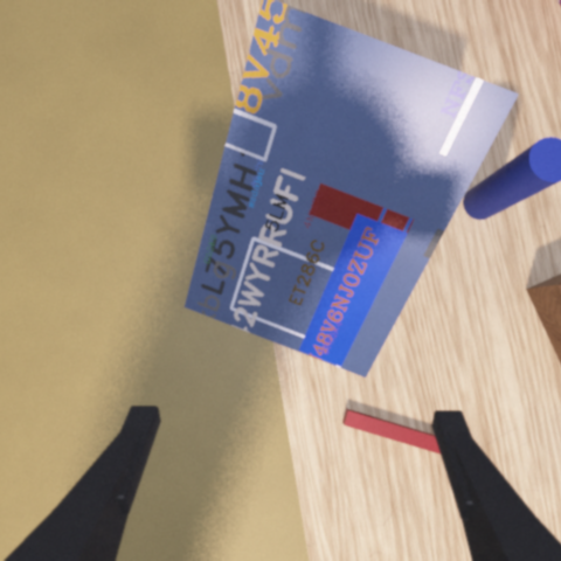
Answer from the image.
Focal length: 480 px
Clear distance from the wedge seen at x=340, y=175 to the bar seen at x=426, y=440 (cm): 2 cm
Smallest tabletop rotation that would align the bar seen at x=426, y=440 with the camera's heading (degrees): 71 degrees
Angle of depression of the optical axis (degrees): 85 degrees
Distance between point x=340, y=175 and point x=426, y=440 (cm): 18 cm
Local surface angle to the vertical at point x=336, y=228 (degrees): 55 degrees
